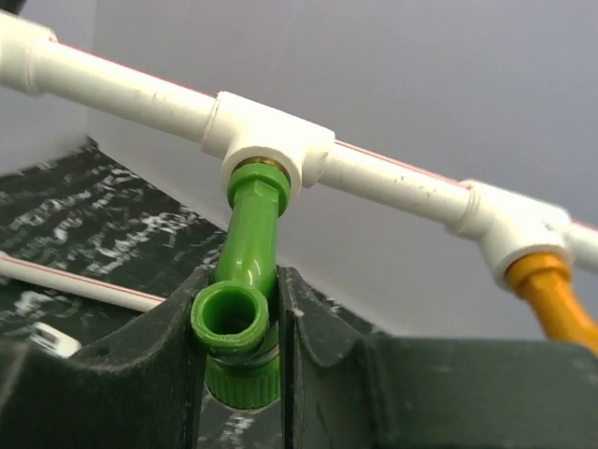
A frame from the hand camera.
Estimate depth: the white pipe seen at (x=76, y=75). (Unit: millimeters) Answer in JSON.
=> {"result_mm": 192}
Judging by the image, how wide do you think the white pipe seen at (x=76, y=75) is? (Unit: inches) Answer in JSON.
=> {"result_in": 0.9}
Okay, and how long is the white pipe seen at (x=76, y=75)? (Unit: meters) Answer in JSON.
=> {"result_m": 0.085}
